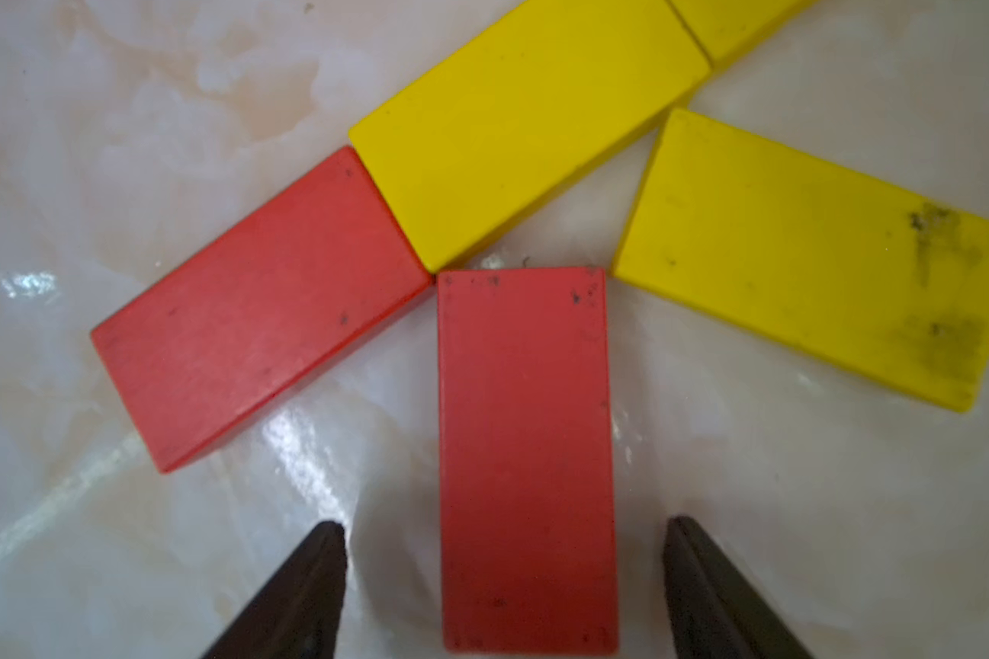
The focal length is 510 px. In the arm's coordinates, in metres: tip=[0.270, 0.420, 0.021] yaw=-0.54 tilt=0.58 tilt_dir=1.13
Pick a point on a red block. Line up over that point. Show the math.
Red block: pixel (528, 530)
Going straight down, the gripper lands at: (499, 553)
Gap right in the picture ≈ 0.006 m
Gap up in the picture ≈ 0.008 m
Picture right, in the arm's axes = (cos(yaw), sin(yaw)) = (cos(-0.54), sin(-0.54)) = (0.858, -0.514)
Picture up, in the arm's axes = (-sin(yaw), cos(yaw)) = (0.514, 0.858)
Move = gap right * picture right + gap up * picture up = 0.006 * (0.858, -0.514) + 0.008 * (0.514, 0.858) = (0.009, 0.004) m
Target = tip + move = (0.270, 0.420) + (0.009, 0.004) = (0.279, 0.424) m
Length of the move = sqrt(0.009^2 + 0.004^2) = 0.010 m
Lined up before moving (within 0.02 m)? 0.010 < 0.02, so yes
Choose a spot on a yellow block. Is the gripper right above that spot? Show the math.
Yellow block: pixel (772, 238)
Going straight down, the gripper lands at: (499, 553)
Gap right in the picture ≈ 0.049 m
Gap up in the picture ≈ 0.054 m
Picture right, in the arm's axes = (cos(yaw), sin(yaw)) = (cos(-0.54), sin(-0.54)) = (0.858, -0.514)
Picture up, in the arm's axes = (-sin(yaw), cos(yaw)) = (0.514, 0.858)
Move = gap right * picture right + gap up * picture up = 0.049 * (0.858, -0.514) + 0.054 * (0.514, 0.858) = (0.070, 0.021) m
Target = tip + move = (0.270, 0.420) + (0.070, 0.021) = (0.340, 0.441) m
Length of the move = sqrt(0.070^2 + 0.021^2) = 0.073 m
Lined up (within 0.02 m)? 0.073 >= 0.02, so no
